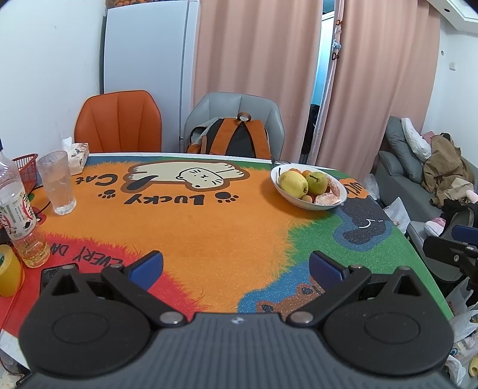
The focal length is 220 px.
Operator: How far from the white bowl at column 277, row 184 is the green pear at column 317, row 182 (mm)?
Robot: Looks like 96 mm.
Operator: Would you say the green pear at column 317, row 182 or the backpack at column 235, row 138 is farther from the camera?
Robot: The more distant is the backpack.
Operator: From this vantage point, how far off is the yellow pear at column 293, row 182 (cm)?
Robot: Around 49.7 cm.
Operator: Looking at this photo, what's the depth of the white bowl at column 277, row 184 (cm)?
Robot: It's roughly 53.0 cm from the lens.
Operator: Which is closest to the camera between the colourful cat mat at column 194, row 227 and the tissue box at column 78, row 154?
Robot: The colourful cat mat, by the look of it.
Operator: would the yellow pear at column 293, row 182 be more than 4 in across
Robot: no
